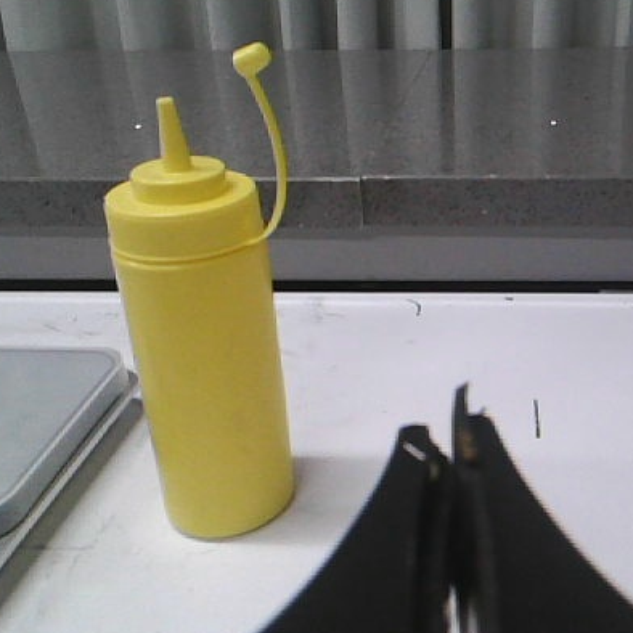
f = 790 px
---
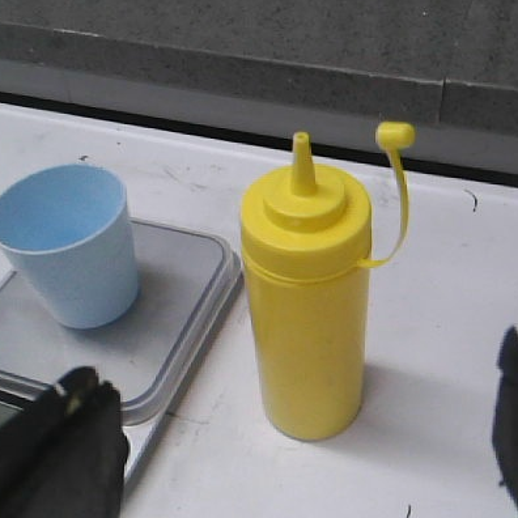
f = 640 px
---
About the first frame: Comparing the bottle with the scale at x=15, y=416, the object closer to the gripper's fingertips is the bottle.
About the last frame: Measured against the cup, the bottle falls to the right in the image.
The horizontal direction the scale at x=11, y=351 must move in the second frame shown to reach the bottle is right.
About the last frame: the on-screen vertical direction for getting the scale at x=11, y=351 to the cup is up
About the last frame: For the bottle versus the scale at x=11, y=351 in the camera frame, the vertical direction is up.
